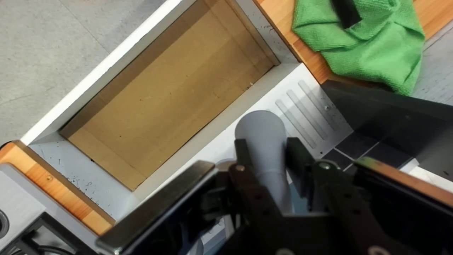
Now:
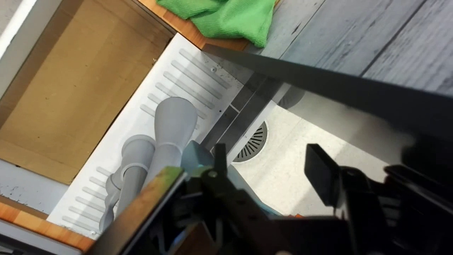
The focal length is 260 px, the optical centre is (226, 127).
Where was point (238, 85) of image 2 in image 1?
[347, 129]
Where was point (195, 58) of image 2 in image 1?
[311, 92]
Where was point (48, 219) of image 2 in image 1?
hidden
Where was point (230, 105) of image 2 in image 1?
[334, 148]
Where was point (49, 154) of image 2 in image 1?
[124, 156]
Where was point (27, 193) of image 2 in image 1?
[99, 191]
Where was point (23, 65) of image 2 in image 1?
[130, 63]
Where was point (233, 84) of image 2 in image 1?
[343, 127]
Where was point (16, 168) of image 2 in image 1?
[90, 162]
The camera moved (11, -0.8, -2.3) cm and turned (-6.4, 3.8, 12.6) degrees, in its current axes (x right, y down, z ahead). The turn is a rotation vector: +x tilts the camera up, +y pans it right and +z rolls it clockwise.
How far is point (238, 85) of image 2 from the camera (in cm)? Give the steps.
Match in image 1: (347, 129)
Lens distortion: small
Without the rotation = (347, 129) rotated by (6.4, -3.8, -12.6) degrees = (322, 76)
Parallax in x = 322 - 238 = 84 px
Pixels from centre = 322 - 226 = 96 px
Depth = (focal length · move right - pixels from centre · move ahead) / parallax = (260 · 11 - 96 · (-2.3)) / 84 = (2860 - (-220.8)) / 84 = 3080.8 / 84 = 36.7 cm
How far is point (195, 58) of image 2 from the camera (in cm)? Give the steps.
Match in image 1: (311, 92)
Lens distortion: small
Without the rotation = (311, 92) rotated by (6.4, -3.8, -12.6) degrees = (281, 47)
Parallax in x = 281 - 195 = 86 px
Pixels from centre = 281 - 226 = 55 px
Depth = (focal length · move right - pixels from centre · move ahead) / parallax = (260 · 11 - 55 · (-2.3)) / 86 = (2860 - (-126.5)) / 86 = 2986.5 / 86 = 34.7 cm
